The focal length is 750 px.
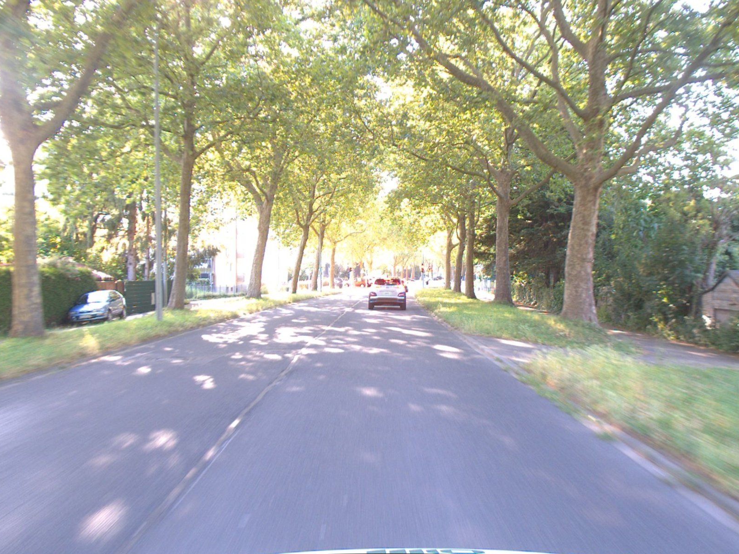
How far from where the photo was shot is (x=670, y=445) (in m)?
6.51

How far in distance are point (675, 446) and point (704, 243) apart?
22794 millimetres

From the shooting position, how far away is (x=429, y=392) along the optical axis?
1048 centimetres

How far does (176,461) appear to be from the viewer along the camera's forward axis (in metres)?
6.47

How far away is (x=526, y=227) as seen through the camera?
161ft

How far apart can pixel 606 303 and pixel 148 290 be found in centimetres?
2631

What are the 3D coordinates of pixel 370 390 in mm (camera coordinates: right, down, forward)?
(16, 1521, 10493)

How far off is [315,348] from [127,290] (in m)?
27.2

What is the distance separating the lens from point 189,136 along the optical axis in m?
28.2

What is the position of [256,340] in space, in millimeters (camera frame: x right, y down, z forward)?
(-2902, 1571, 19279)

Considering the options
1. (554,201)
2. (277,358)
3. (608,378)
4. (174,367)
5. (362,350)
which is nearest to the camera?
(608,378)

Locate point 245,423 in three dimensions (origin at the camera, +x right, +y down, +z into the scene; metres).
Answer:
(-1.36, 1.54, 8.24)

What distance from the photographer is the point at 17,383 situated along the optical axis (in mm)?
10991

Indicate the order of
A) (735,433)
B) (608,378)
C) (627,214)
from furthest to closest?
(627,214) > (608,378) > (735,433)

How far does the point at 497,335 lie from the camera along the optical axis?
65.4 feet

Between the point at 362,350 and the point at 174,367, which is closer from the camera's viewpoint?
the point at 174,367

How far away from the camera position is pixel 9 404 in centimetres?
940

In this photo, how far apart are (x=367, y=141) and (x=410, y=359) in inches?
986

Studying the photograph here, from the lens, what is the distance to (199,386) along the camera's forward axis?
11.1 metres

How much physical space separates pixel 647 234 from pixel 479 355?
68.4 ft

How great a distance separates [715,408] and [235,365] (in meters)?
8.81

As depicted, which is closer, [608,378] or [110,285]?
[608,378]

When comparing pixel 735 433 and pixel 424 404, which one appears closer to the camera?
pixel 735 433
